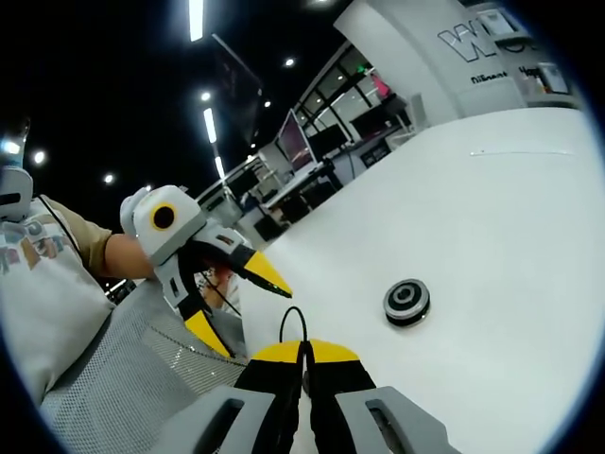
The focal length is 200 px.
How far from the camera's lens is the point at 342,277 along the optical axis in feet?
0.878

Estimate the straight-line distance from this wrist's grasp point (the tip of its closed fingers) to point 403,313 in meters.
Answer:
0.078

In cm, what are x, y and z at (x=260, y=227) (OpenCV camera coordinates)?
(-84.1, -24.4, 372.0)

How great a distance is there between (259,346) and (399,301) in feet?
0.616

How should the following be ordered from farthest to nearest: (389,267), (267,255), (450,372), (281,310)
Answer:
(267,255) → (281,310) → (389,267) → (450,372)

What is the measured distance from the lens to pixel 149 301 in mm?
237

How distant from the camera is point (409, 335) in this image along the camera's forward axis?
137mm

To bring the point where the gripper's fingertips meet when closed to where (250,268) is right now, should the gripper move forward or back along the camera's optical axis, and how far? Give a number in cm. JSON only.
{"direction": "forward", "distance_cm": 3.8}

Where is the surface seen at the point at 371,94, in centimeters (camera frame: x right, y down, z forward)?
(113.4, -251.1, 262.4)

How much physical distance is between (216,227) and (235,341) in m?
0.210

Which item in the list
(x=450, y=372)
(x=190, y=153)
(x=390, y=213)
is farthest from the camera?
(x=190, y=153)

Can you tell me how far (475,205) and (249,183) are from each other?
360.3 cm

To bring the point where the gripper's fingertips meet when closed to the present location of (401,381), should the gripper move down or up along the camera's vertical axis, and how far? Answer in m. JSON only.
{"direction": "down", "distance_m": 0.041}

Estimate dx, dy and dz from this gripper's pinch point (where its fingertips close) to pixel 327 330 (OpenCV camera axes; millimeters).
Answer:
(20, 35, 75)

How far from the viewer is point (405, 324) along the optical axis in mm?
146

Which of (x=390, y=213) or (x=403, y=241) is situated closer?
(x=403, y=241)

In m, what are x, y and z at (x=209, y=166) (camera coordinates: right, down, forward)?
(-2.214, -1.703, 4.047)

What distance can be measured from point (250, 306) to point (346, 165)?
1.975 m

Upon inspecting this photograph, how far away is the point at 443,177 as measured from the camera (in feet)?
1.032

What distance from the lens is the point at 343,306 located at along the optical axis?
0.218m

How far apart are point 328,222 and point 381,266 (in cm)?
26.4

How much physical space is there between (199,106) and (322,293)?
3.133 metres

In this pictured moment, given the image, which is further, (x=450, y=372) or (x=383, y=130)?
(x=383, y=130)

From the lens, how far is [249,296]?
1.300 ft

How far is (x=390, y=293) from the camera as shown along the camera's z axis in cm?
16.6

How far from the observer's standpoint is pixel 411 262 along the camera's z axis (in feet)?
0.681

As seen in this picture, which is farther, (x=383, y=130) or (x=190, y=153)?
(x=190, y=153)
